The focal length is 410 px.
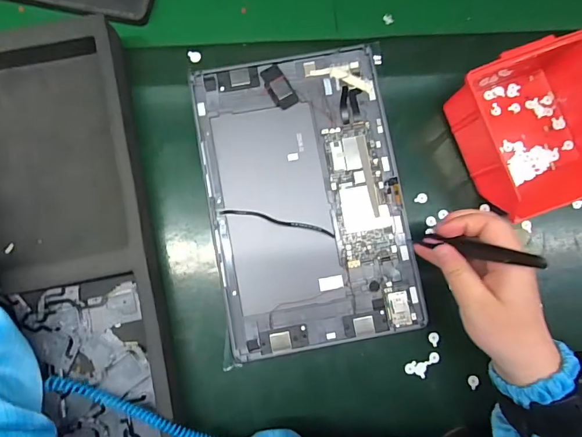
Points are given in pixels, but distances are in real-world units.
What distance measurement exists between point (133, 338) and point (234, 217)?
0.450 ft

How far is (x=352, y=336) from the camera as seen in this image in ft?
1.142

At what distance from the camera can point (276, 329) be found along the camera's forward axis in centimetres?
34.8

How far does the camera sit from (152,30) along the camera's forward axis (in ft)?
1.316

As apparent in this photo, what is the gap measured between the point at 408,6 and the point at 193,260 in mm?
327

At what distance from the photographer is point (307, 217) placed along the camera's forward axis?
0.360 metres

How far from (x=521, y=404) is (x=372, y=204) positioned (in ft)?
0.605

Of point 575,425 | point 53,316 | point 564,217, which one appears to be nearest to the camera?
point 575,425

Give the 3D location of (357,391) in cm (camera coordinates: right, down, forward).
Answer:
(5.9, 15.5, 36.6)

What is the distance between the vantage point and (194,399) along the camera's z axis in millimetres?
365

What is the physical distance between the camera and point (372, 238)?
357 mm

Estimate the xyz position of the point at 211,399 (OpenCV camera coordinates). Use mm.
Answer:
(-71, 160, 362)

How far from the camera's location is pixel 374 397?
365 mm

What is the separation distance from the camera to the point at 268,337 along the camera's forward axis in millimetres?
346

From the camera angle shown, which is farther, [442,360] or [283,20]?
[283,20]

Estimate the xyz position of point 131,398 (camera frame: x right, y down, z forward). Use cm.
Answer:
(-13.2, 15.0, 34.0)

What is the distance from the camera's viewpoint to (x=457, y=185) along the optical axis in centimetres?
39.9

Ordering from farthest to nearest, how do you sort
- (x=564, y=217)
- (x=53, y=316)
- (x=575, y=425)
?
(x=564, y=217), (x=53, y=316), (x=575, y=425)

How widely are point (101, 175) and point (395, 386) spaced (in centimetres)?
32.1

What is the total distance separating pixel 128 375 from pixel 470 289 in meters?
0.281

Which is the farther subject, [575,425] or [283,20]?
[283,20]

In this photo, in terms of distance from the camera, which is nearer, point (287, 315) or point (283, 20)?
point (287, 315)

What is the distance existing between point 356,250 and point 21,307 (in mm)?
289
